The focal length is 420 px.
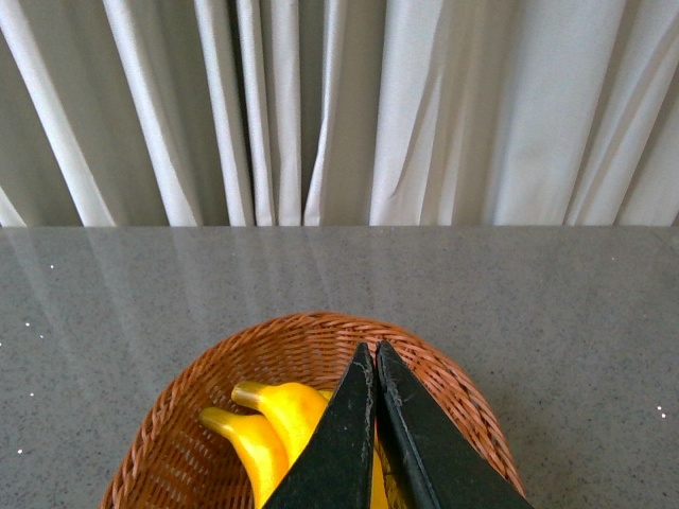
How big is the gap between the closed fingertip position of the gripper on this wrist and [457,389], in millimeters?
217

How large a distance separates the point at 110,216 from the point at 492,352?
1.805ft

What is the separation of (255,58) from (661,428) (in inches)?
20.87

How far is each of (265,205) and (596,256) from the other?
448 mm

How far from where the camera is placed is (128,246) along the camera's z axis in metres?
0.57

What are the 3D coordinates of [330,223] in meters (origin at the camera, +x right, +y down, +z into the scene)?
(-0.014, -0.054, 0.632)

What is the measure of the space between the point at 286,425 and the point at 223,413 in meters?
0.07

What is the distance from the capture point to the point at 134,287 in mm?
499

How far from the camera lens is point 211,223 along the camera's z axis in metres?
0.65

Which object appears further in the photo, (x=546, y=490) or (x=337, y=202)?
(x=337, y=202)

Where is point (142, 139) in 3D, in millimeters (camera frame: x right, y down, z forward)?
(-274, -167, 583)

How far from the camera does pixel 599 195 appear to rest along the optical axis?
0.57m

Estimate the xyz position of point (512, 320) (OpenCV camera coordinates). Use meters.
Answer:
(0.182, 0.065, 0.443)

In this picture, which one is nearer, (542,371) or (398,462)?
(398,462)

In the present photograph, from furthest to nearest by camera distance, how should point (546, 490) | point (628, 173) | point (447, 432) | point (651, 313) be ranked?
point (628, 173) > point (651, 313) > point (546, 490) > point (447, 432)

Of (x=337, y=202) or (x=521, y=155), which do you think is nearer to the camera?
(x=521, y=155)

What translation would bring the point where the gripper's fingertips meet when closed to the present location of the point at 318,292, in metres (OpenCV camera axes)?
(-0.032, 0.015, 0.388)

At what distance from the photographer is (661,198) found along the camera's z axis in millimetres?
575

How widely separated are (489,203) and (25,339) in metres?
0.59

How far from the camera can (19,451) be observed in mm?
325

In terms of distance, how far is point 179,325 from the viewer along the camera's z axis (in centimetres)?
44.5

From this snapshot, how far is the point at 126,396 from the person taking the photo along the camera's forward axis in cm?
36.8

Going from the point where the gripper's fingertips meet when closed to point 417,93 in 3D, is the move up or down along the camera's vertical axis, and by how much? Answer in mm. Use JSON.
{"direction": "up", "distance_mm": 213}

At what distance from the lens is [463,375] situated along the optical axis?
0.30 m

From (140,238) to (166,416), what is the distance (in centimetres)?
37.8

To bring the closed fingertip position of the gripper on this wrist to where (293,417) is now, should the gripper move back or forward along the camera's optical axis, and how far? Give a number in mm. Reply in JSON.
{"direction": "forward", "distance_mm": 156}

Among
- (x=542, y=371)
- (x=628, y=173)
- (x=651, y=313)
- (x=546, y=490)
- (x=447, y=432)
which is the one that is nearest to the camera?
(x=447, y=432)
